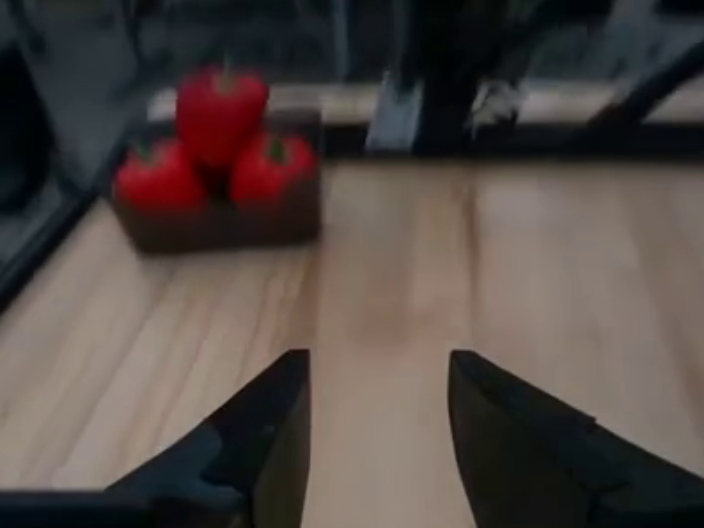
Between the surface at (617, 142) and the surface at (6, 240), the greater distance from the camera belongs to the surface at (6, 240).
Between the surface at (73, 91) and the surface at (522, 427), the greater distance from the camera belongs to the surface at (73, 91).
Between the surface at (667, 93) and the surface at (649, 348), the greater distance from the camera belongs to the surface at (667, 93).
